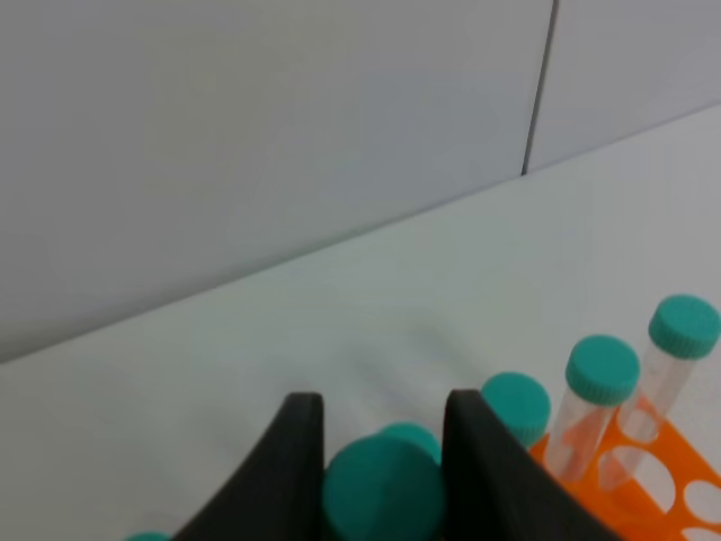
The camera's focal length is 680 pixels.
Looking at this photo, what's the depth of the spot at <580, 131> (centimetres)?
53.2 cm
From this vantage point, how far off is the spot at <126, 222> (centimetres)?
39.7 cm
Compare the depth of the spot at <512, 98> and the spot at <103, 183>; which is closer to the camera?
the spot at <103, 183>
Is the gap between the camera and the spot at <586, 307> smaller than 35 cm? True or false?
false
quick q: the spot at <563, 24> under 20 cm from the cam? True or false?
false
Camera distance of the spot at <460, 348> (centimetres)?
40.6 cm
Not the pixel distance, the real one: how far is the spot at <126, 222> from the spot at <580, 131> (centimetres)?
34.2 cm
